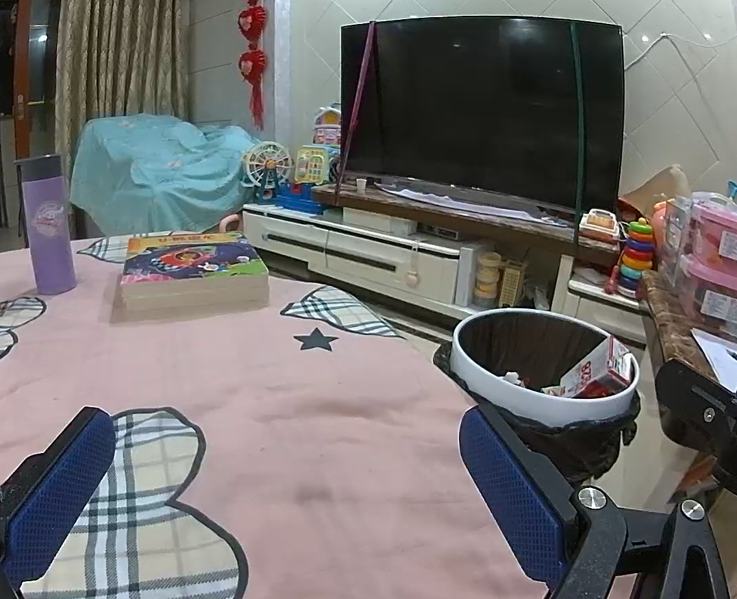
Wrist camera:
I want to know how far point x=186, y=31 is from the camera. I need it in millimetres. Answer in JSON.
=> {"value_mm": 2380}
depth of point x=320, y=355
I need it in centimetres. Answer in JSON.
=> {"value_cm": 40.3}
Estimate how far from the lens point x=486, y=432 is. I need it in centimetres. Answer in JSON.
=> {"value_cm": 9.9}
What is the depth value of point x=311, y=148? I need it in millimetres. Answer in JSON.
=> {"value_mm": 1939}
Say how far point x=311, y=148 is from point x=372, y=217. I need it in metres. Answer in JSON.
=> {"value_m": 0.554}
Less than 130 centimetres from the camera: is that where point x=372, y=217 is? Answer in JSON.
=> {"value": false}
